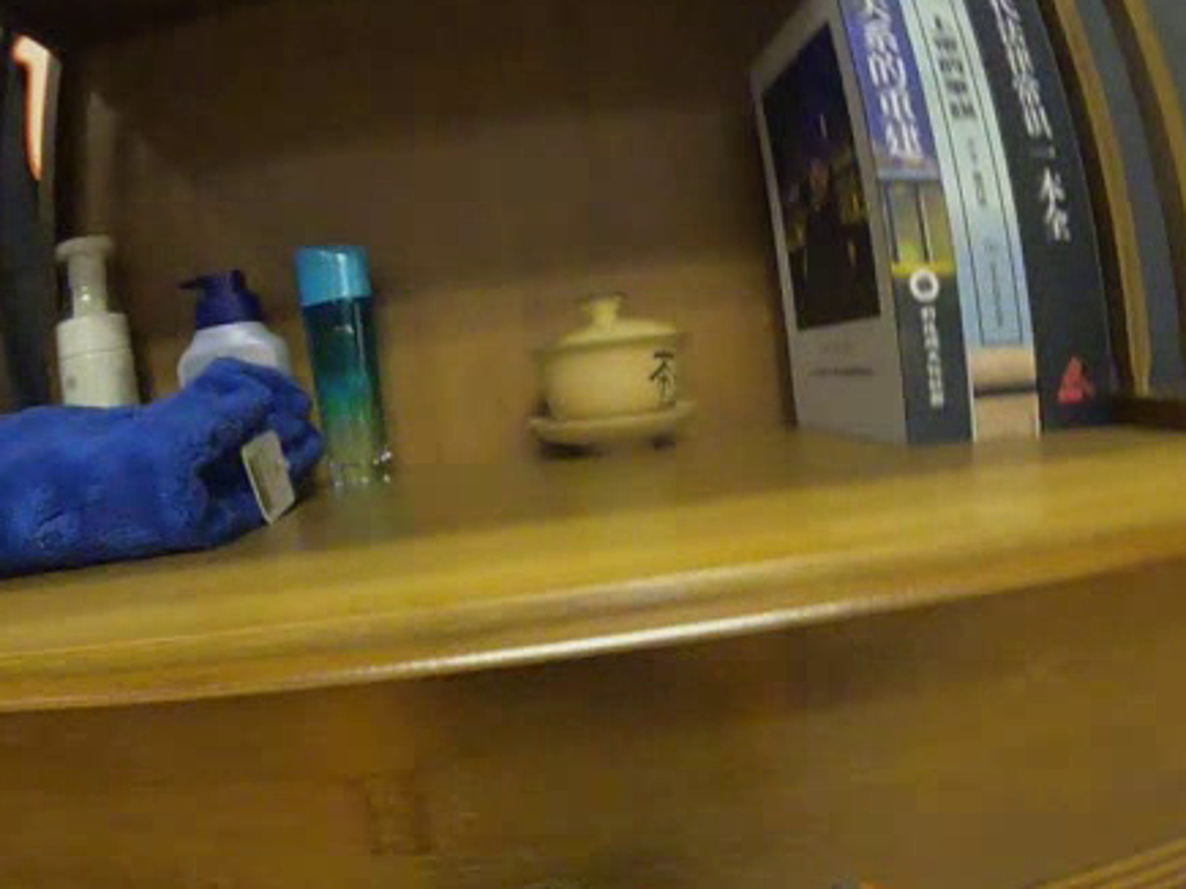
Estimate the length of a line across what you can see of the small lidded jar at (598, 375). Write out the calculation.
True size ≈ 7.2 cm
Edges: (541, 382), (682, 366)
Size in pixels = sqrt((682 - 541)^2 + (382 - 366)^2) = 142 px
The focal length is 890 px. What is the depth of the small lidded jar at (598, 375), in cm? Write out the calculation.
Depth = focal length * true size / size in pixels = 890 * 7.2 / 142 = 45.1 cm
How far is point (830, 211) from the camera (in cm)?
39.1
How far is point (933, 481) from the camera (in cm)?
26.0
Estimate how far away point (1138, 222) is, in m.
0.314
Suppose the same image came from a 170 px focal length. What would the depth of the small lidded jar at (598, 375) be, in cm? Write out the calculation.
Depth = focal length * true size / size in pixels = 170 * 7.2 / 142 = 8.6 cm
